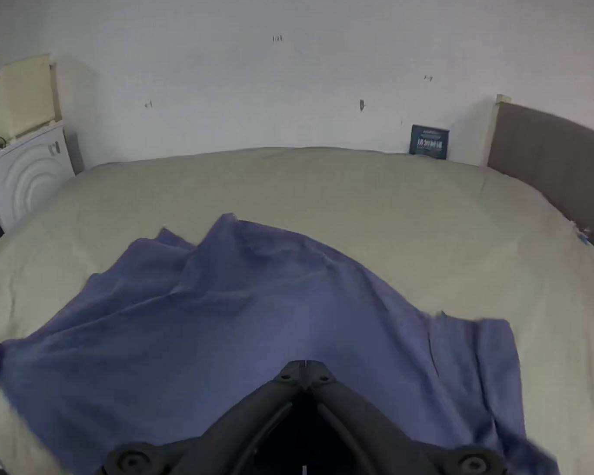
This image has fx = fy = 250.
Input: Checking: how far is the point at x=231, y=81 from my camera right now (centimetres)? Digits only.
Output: 88.8
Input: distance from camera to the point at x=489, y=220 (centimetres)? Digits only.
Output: 41.0
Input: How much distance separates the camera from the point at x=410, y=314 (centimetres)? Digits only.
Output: 24.4
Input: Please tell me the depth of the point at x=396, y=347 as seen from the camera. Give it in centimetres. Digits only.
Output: 21.4
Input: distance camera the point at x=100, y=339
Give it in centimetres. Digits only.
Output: 21.2
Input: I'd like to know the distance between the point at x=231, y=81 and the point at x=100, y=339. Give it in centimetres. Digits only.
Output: 102.5
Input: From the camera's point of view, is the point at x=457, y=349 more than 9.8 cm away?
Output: Yes
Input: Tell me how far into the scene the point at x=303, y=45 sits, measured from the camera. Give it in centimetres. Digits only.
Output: 78.7
